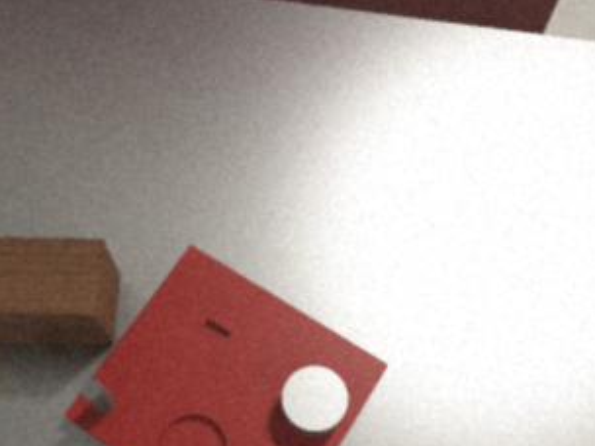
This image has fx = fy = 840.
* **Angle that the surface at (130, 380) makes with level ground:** 0°
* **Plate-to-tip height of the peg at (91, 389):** 37 millimeters
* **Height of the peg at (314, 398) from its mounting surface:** 19 millimeters
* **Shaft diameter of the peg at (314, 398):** 38 millimeters
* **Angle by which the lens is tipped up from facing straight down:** 25°
